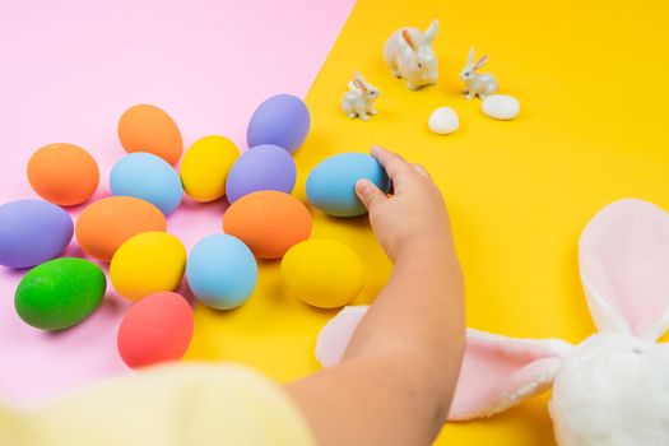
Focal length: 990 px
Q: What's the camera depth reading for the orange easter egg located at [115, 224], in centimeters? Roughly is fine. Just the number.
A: 64
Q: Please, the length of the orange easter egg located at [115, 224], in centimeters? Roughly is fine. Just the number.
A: 6
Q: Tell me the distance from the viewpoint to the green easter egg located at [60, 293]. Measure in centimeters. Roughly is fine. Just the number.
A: 60
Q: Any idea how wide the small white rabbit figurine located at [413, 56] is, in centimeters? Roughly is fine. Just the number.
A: 4
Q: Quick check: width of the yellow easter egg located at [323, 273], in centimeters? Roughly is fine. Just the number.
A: 4
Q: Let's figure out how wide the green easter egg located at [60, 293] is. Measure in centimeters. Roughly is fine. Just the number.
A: 4
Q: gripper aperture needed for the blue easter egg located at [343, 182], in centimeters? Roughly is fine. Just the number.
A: 4
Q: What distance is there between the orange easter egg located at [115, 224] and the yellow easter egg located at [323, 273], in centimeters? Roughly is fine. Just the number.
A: 14
